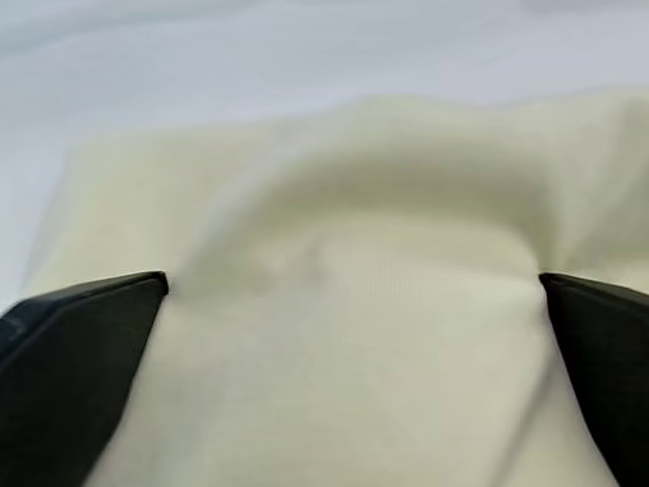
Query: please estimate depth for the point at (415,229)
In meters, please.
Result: 0.094 meters
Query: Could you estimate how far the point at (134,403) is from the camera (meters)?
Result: 0.084 meters
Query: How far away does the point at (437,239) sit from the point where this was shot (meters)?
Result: 0.093 meters
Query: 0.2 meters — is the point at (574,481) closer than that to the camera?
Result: yes
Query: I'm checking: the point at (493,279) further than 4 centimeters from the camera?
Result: yes
